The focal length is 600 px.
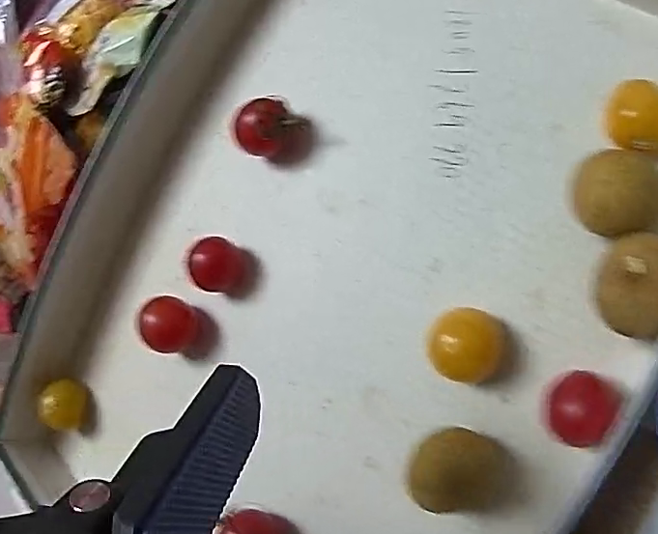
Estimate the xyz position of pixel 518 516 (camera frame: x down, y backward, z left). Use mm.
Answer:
(77, -162, -54)

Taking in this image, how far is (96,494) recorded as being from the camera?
3.31 inches

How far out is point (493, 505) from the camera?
166mm

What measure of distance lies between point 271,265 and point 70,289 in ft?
0.33

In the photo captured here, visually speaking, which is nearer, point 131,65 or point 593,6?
point 593,6

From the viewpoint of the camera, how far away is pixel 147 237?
0.811 ft

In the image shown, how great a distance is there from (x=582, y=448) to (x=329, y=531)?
0.09 meters

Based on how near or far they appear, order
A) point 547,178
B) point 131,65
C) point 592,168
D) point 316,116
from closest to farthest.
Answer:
point 592,168
point 547,178
point 316,116
point 131,65

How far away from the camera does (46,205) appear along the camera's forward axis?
0.44 meters

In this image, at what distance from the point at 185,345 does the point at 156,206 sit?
6.6 cm

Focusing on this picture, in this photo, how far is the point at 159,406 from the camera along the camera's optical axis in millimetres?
231

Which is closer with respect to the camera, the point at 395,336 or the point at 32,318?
the point at 395,336

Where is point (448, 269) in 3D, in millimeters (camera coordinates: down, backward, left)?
(1, -182, -37)

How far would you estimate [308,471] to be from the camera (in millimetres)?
195

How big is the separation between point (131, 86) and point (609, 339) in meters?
0.20

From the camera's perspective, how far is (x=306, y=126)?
21.5 cm

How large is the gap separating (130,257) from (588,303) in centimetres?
18.6

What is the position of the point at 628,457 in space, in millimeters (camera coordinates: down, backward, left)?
(58, -152, -85)

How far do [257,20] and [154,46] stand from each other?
4.7 cm

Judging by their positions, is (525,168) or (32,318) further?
(32,318)

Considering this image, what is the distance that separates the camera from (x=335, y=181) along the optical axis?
20.6 centimetres

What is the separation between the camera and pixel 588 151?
0.17 m

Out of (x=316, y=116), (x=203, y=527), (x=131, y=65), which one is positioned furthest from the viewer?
(x=131, y=65)
